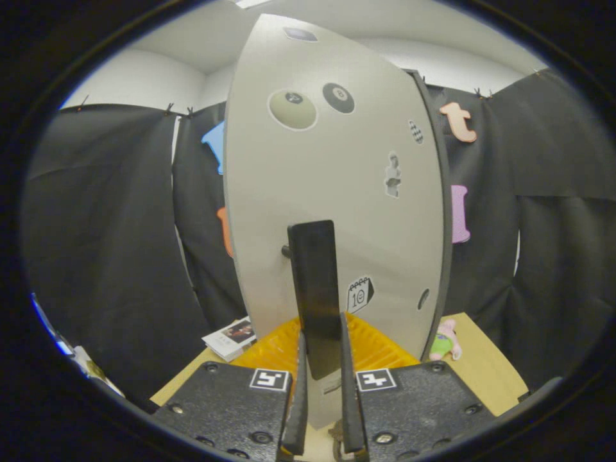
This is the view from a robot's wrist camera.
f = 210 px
Relative to the camera, the spot at 458,231 sits at a depth of 0.682 m.
Relative to the camera, the spot at 504,241 sits at a depth of 0.622 m.
Relative to the camera, the spot at 212,283 sits at a depth of 0.928 m.
Relative to the camera, the spot at 464,299 sits at a depth of 0.689 m.
Relative to the camera, the spot at 440,113 sits at a depth of 0.644 m.
Relative to the camera, the spot at 483,264 sits at a depth of 0.660 m.
